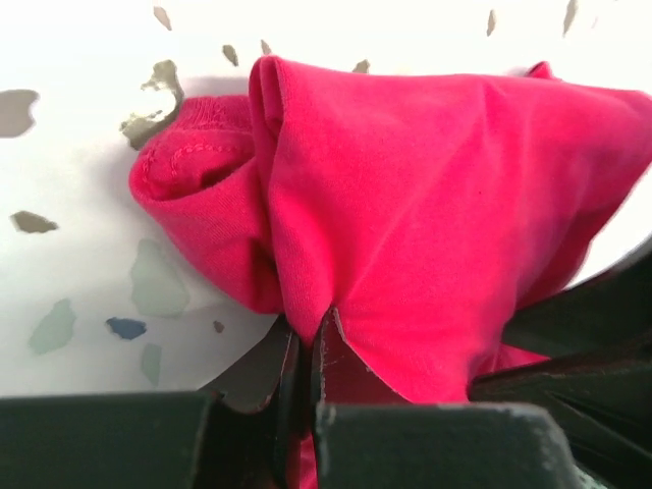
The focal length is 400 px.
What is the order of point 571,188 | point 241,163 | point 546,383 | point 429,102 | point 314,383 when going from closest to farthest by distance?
point 314,383 < point 241,163 < point 429,102 < point 546,383 < point 571,188

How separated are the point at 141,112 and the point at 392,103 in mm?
78

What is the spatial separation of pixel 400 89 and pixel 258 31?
0.051 metres

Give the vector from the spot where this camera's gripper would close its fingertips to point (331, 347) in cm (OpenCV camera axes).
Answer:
(0.8, 0.1, -4.8)

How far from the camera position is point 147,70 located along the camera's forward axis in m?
0.104

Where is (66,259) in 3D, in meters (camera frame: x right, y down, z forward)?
(-0.070, 0.003, 0.103)

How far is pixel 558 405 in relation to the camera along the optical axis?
0.165m

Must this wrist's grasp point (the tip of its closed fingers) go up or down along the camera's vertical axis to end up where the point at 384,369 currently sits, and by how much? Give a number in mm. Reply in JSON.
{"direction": "down", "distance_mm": 23}

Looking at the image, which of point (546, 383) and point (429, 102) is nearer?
point (429, 102)

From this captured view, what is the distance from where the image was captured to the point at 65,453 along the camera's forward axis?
31 mm

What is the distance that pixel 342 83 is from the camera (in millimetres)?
123

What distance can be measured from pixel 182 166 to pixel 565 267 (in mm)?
217

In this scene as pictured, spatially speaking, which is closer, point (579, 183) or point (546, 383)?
point (546, 383)

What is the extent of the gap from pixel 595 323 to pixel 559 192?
0.248 ft

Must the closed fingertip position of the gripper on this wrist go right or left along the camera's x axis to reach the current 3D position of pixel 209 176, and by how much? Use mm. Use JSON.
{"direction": "left", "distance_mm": 27}

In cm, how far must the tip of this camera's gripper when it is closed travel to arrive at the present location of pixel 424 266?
4.8

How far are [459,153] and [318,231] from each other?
0.070m

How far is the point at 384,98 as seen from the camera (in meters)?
0.133

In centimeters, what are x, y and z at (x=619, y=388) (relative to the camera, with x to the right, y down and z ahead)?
(10.9, 5.4, 14.9)

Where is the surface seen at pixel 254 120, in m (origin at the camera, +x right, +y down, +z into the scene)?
(-0.022, -0.036, 0.112)

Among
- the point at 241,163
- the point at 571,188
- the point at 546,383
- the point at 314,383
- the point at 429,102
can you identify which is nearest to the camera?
the point at 314,383

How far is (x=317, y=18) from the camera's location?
12.9 centimetres

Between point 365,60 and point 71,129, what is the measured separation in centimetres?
9.8

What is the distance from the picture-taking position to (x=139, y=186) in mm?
102

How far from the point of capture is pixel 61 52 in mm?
93

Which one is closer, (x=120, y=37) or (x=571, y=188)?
(x=120, y=37)

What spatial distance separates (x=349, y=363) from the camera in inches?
3.58
